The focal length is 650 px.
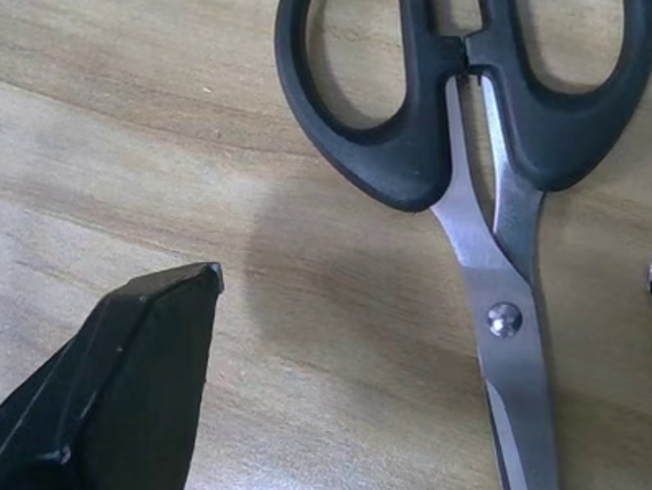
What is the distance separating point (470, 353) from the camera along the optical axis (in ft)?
0.37

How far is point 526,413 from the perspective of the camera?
10.5 centimetres

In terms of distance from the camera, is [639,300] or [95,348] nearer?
[95,348]

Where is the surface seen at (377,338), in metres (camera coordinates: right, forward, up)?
(0.009, 0.117, -0.017)

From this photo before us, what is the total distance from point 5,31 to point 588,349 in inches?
5.25

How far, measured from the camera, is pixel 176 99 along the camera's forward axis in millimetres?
130

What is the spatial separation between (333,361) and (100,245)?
5.3 centimetres

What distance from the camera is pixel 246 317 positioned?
12.4 cm

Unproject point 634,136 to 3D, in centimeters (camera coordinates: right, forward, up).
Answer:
(5.3, 10.7, 1.9)

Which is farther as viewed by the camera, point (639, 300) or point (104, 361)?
point (639, 300)

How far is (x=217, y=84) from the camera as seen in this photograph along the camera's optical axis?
0.13 m

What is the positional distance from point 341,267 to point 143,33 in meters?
0.06

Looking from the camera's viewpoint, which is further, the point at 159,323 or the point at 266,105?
the point at 266,105

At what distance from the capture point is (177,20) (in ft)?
0.43

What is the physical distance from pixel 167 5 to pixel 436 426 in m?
0.10

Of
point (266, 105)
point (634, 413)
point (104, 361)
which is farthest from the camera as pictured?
point (266, 105)

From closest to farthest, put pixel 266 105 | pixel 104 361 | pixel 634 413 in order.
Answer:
pixel 104 361 → pixel 634 413 → pixel 266 105

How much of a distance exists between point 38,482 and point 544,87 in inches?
3.56

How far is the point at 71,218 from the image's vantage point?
5.32 inches

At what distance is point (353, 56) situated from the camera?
120 millimetres

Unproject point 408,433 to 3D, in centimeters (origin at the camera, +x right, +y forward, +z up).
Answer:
(1.5, 11.5, -3.4)

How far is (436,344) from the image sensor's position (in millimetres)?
114

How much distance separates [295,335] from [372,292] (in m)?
0.02
